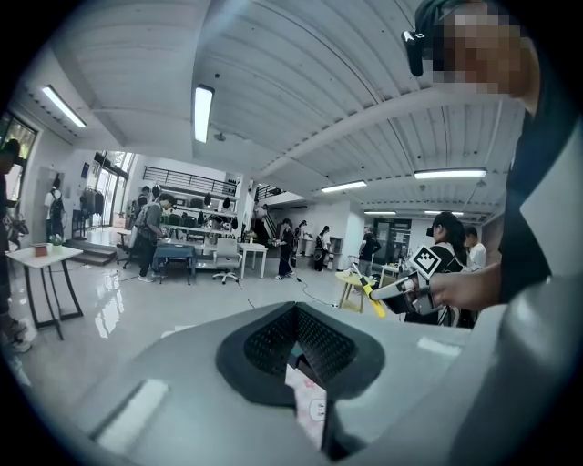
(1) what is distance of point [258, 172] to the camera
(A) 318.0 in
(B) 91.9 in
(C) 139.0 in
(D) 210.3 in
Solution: C
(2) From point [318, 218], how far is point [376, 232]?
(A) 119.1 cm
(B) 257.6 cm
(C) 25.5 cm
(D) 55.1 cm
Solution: B
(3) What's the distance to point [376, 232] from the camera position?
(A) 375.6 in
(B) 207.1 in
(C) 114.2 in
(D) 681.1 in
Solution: B
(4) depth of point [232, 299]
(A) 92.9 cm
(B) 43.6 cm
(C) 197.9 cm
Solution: C
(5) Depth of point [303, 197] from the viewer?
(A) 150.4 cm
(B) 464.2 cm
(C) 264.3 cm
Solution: B
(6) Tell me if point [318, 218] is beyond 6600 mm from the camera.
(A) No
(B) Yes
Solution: A
